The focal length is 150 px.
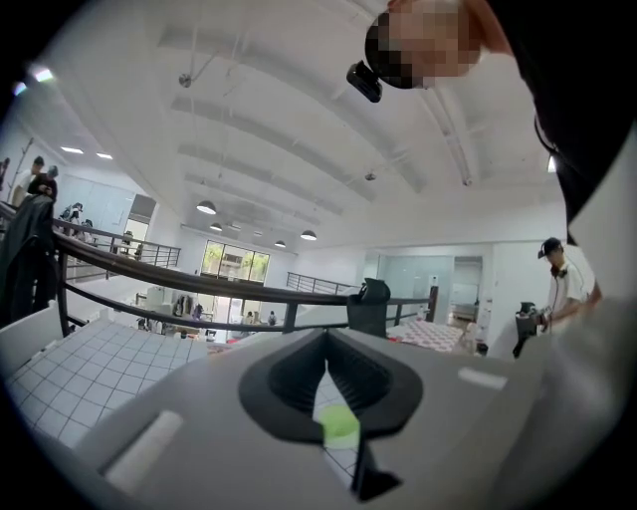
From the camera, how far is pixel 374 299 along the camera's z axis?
100.4cm

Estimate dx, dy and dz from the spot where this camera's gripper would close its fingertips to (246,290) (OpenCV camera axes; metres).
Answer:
(-0.377, 0.122, 0.583)

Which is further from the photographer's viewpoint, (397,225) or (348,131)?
(397,225)

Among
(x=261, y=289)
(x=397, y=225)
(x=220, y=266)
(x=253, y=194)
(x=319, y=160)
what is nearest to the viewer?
(x=261, y=289)

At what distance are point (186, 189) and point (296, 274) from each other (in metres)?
5.575

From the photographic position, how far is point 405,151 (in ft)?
7.481

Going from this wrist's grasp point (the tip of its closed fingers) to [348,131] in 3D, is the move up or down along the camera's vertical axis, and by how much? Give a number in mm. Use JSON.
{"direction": "up", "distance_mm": 2297}

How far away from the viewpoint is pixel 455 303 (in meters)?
3.832

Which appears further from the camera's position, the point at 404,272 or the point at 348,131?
the point at 404,272

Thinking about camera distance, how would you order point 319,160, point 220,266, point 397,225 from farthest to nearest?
point 220,266
point 397,225
point 319,160

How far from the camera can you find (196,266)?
17.257 ft

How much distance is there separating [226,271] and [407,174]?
7.144m

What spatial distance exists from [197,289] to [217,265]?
6.481 metres

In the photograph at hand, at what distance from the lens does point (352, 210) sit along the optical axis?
501.2 centimetres

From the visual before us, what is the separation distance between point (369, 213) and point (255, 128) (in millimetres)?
3715

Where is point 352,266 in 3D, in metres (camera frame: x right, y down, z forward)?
(1.075, 0.372, 4.890)

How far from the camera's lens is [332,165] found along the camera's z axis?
10.844 ft

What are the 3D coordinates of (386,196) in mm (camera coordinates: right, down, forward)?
(1922, -1701, 3985)

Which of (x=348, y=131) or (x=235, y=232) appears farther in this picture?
(x=235, y=232)

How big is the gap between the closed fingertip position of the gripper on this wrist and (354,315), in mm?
860

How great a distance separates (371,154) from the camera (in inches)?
105.98

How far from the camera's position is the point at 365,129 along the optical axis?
199.0 cm

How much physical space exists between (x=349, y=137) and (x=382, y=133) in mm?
627

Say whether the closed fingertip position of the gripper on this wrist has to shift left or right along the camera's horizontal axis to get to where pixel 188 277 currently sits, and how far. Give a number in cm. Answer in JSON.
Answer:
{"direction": "left", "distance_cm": 60.0}

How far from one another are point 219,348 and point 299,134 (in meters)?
3.424

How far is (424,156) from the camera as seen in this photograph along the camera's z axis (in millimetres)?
2219

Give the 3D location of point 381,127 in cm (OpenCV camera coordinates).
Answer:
(101.2, -212.2, 192.7)
